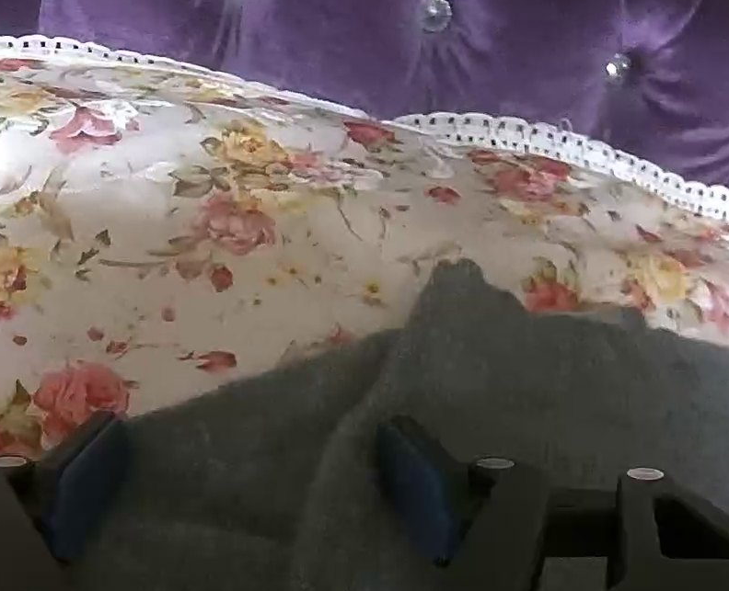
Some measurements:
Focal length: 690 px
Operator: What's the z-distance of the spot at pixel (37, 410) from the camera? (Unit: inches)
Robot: Somewhere near 5.8 inches.
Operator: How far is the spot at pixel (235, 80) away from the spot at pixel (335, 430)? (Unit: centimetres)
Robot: Around 18.7 centimetres.
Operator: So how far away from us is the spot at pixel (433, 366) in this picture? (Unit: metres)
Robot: 0.177 metres.
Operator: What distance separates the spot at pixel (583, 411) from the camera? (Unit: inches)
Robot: Looks like 7.2 inches.
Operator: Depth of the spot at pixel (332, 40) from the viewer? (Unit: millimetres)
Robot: Maybe 301 millimetres.
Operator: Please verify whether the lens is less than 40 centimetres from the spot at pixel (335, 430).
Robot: yes
